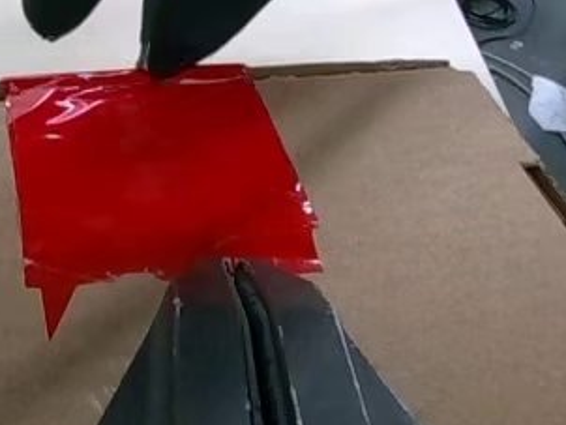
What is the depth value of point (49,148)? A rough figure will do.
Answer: 13 centimeters
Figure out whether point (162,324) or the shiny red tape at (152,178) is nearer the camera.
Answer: point (162,324)
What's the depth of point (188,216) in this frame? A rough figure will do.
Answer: 12 centimeters
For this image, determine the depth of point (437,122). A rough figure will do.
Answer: 15 centimeters
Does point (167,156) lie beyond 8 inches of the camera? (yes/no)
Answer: no
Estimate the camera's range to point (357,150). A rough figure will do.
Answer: 14 centimeters
